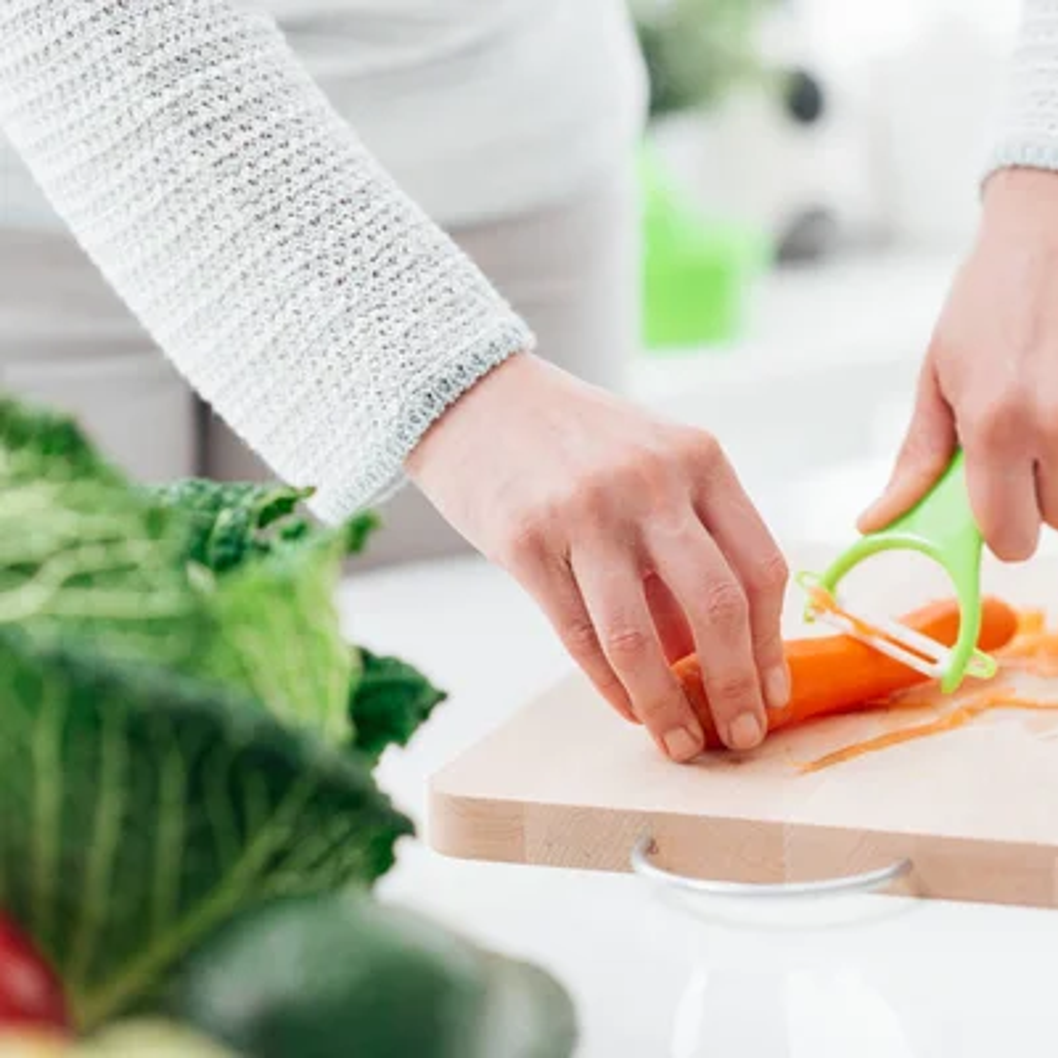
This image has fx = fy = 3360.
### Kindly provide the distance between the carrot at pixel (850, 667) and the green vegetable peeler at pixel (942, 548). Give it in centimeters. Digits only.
6.2

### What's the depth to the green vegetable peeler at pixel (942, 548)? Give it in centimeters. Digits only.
126.0

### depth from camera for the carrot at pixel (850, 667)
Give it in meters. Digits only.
1.232

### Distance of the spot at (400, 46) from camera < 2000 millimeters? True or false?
true

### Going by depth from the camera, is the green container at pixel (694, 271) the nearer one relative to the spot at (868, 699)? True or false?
false

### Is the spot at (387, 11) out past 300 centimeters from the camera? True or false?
false

